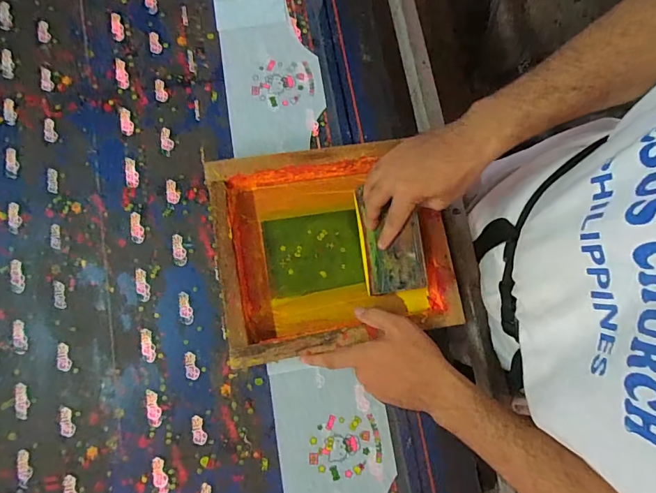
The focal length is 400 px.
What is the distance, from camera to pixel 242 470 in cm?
47.9

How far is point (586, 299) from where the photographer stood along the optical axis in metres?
0.30

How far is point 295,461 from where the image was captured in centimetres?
48.6

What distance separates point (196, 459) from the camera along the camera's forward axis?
48.1 cm

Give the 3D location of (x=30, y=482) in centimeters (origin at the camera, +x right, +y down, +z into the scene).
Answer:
(-35.4, 28.0, 47.4)

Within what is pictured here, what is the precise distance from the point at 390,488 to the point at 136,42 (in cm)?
70.0

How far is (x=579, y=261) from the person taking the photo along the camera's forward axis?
1.007ft

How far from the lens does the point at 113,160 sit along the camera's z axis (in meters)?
0.55

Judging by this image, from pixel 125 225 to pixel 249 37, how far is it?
0.33 m

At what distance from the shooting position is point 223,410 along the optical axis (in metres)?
0.49

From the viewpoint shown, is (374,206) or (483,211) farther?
(483,211)

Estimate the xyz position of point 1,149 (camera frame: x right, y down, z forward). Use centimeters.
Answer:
(-44.9, -13.3, 54.8)

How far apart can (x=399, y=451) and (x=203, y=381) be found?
0.26 m

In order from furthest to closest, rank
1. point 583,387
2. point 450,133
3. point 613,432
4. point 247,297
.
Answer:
point 247,297, point 450,133, point 583,387, point 613,432

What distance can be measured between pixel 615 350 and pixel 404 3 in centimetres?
55.6

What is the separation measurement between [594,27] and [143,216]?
0.54m

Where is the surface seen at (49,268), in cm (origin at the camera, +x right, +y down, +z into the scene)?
(-36.1, 2.9, 51.7)

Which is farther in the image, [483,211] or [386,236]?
[483,211]

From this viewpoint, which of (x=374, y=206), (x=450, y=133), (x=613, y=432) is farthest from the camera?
(x=374, y=206)

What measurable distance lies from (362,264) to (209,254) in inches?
7.99

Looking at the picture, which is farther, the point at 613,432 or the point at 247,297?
the point at 247,297

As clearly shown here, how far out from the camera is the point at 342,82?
1.982 ft

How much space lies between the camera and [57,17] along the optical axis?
590 mm
